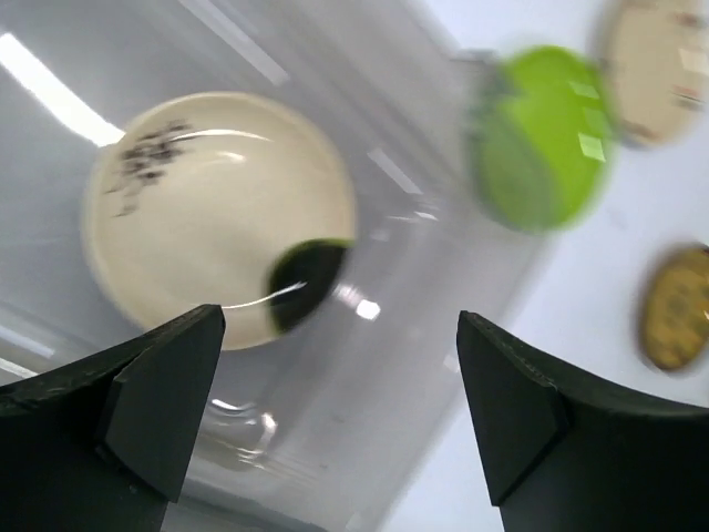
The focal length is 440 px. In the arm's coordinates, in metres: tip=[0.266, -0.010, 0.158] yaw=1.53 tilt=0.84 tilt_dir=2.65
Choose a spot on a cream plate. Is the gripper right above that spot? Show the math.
Cream plate: at (219, 202)
Where the gripper would land: (246, 266)
Gap right in the image ≈ -0.015 m
Gap up in the image ≈ 0.039 m
Image right, in the arm's axes = (cos(yaw), sin(yaw)) = (cos(1.53), sin(1.53)) = (0.041, 0.999)
Image up, in the arm's axes = (-sin(yaw), cos(yaw)) = (-0.999, 0.041)
Move = gap right * image right + gap up * image up = -0.015 * (0.041, 0.999) + 0.039 * (-0.999, 0.041) = (-0.040, -0.013) m
Goal = tip + move = (0.266, -0.010) + (-0.040, -0.013) = (0.226, -0.023) m
Length of the move = sqrt((-0.040)^2 + (-0.013)^2) = 0.042 m
Lined up (within 0.02 m)? 0.042 >= 0.02, so no
